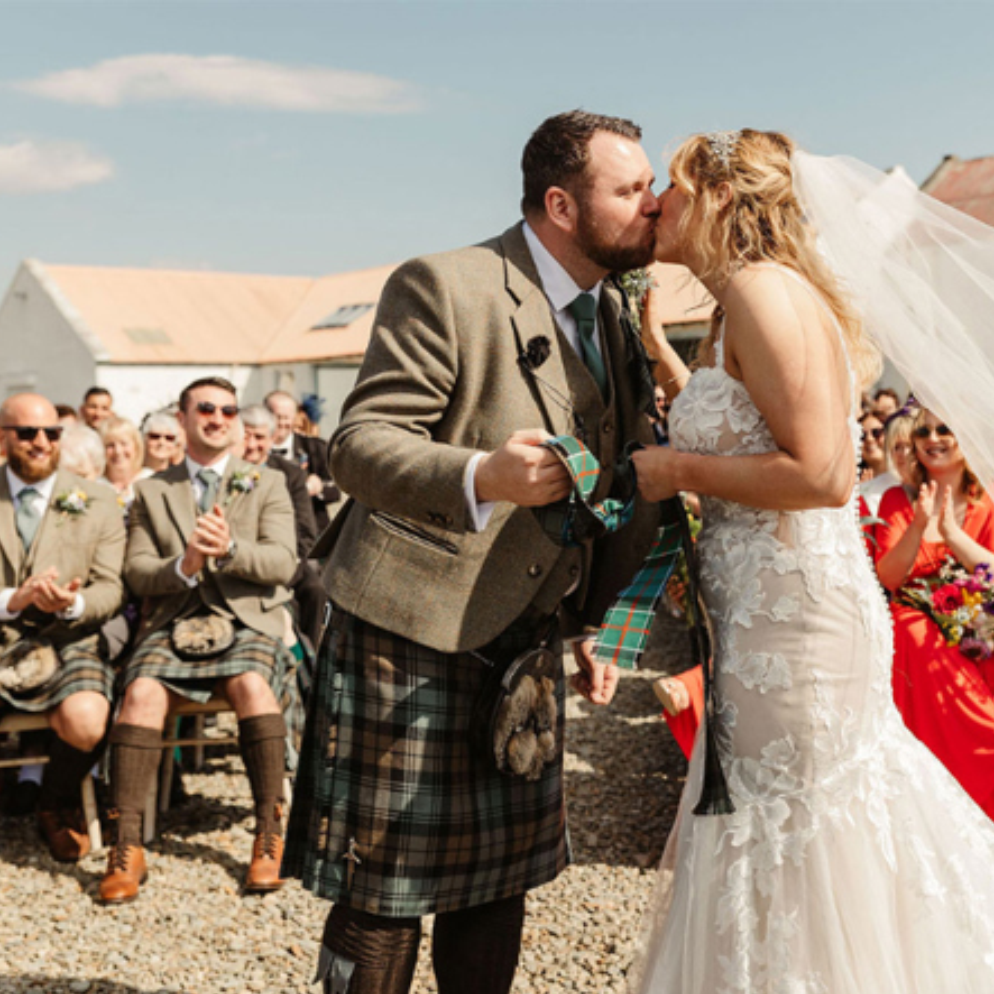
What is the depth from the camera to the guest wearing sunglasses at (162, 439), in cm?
628.9
